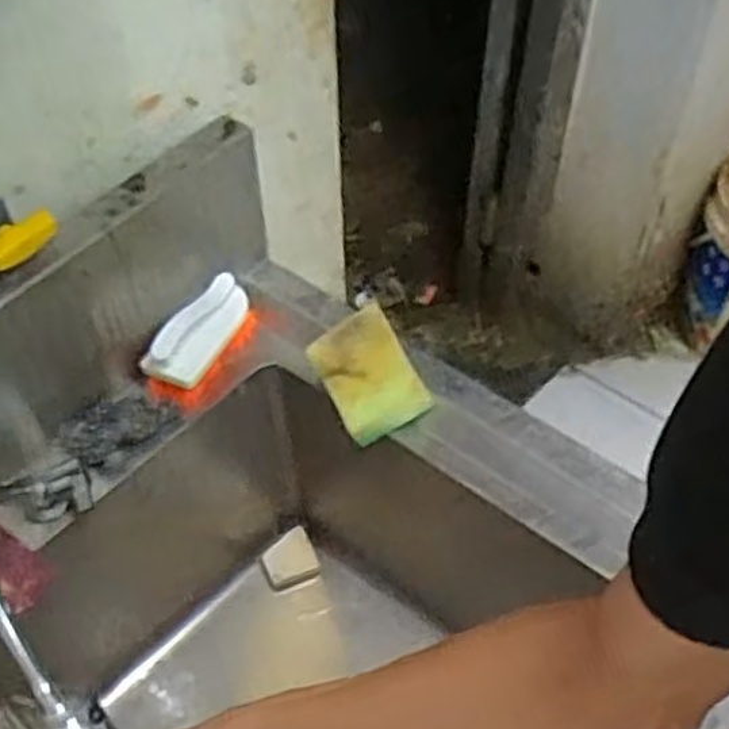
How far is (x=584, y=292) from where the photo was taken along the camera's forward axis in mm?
1985

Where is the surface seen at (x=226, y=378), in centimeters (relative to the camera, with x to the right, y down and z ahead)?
(-13.6, 1.6, 90.9)

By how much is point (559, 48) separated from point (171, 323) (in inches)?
42.51

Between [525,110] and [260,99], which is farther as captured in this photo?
[525,110]

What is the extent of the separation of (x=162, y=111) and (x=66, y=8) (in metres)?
0.14

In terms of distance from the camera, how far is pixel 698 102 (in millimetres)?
1721

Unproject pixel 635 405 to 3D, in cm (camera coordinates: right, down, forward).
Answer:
(57.9, 10.0, 206.7)

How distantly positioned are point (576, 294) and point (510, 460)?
1.24 metres

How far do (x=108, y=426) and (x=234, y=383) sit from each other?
0.423 ft

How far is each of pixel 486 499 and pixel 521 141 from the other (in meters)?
1.20

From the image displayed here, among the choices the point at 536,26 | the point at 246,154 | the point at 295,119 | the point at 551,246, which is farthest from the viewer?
the point at 551,246

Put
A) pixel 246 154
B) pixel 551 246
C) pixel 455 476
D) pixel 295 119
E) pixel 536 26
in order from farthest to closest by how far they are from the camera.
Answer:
pixel 551 246
pixel 536 26
pixel 295 119
pixel 246 154
pixel 455 476

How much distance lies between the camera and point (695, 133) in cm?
177.3

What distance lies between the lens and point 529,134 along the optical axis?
6.073 feet

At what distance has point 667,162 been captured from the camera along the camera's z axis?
1772mm

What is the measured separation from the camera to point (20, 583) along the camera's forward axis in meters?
0.77

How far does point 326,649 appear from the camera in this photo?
1.06 m

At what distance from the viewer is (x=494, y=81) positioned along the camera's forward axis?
183.6 cm

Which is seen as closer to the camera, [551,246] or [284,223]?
[284,223]

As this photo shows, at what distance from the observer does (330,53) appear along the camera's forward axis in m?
1.04

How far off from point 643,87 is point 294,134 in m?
0.85

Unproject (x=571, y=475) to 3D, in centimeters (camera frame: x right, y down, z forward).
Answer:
(17.2, 9.6, 78.9)

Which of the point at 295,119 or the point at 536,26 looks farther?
the point at 536,26
